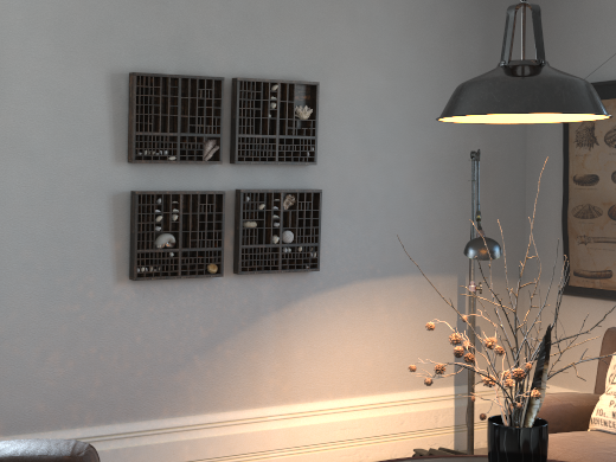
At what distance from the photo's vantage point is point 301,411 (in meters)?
5.35

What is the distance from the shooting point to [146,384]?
492 centimetres

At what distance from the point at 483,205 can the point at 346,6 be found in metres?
1.39

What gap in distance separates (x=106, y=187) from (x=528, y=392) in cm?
235

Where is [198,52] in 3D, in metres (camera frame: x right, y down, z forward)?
(-0.52, -0.85, 4.99)

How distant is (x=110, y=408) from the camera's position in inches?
190

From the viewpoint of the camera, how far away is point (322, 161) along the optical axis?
17.7 feet

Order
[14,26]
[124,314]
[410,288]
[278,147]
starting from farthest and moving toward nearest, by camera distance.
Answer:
[410,288] > [278,147] > [124,314] > [14,26]

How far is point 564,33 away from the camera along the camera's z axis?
5867mm

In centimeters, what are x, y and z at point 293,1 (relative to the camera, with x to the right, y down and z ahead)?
(-8, -115, 526)

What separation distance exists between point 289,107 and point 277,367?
1308 mm

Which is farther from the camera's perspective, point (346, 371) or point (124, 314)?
point (346, 371)

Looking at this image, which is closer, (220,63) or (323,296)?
(220,63)

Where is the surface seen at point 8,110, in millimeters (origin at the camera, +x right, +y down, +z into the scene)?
(-1308, -527, 4512)

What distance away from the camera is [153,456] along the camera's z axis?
4.90 meters

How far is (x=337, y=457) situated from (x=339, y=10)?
2.30 meters

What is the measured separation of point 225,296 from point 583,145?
6.88 ft

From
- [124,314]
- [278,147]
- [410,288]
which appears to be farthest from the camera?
[410,288]

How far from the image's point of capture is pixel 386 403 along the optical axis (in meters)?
5.65

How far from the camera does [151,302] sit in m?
4.91

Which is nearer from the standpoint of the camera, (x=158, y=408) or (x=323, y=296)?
(x=158, y=408)

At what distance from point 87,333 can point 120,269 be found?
0.33m

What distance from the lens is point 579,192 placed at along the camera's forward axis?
5.74 meters
